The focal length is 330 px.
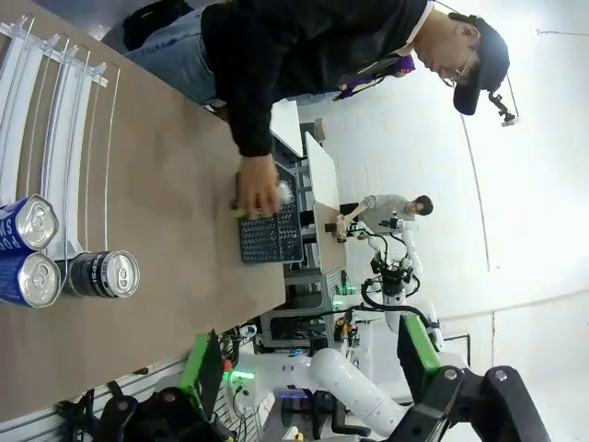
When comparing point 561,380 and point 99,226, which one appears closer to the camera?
point 99,226

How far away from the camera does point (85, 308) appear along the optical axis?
42.6 centimetres

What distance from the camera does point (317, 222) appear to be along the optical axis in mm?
2702

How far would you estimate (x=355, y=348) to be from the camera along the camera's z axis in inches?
112.50

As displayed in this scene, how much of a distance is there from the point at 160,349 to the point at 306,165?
235.2 centimetres

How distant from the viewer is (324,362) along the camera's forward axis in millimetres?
943

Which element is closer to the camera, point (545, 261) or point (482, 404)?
point (482, 404)

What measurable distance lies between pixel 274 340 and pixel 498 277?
3.147 meters

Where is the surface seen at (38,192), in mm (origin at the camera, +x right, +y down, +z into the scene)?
(-365, -63, 357)

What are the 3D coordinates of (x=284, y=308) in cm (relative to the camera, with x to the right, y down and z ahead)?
(-15.1, 63.9, 300.2)

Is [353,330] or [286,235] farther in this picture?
[353,330]

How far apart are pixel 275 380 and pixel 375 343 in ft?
6.528

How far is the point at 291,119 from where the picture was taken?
170.0cm

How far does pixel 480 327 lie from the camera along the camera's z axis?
159.96 inches

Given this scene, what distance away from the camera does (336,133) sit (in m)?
4.818

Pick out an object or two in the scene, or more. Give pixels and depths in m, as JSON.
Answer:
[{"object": "dispenser", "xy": [54, 111], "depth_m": 0.379}]

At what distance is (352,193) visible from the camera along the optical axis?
4728 mm

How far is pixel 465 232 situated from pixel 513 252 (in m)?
0.761
